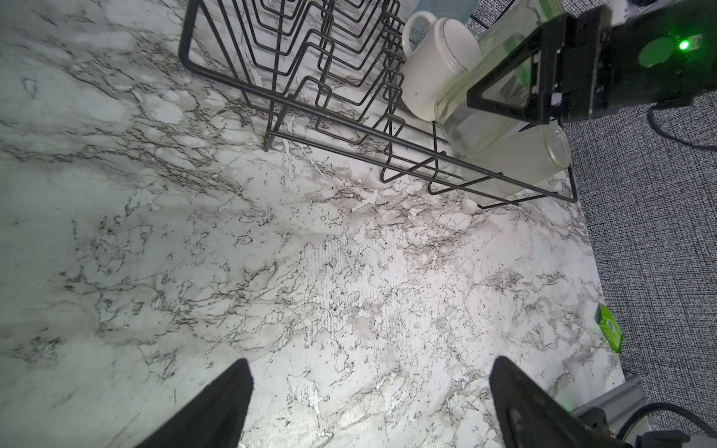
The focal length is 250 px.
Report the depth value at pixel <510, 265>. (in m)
0.419 metres

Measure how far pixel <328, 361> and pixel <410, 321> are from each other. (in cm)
10.9 centimetres

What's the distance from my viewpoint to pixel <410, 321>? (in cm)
30.5 centimetres

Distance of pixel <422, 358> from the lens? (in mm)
302 millimetres

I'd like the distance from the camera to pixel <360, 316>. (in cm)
27.7 centimetres

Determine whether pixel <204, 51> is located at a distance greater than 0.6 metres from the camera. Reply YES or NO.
NO

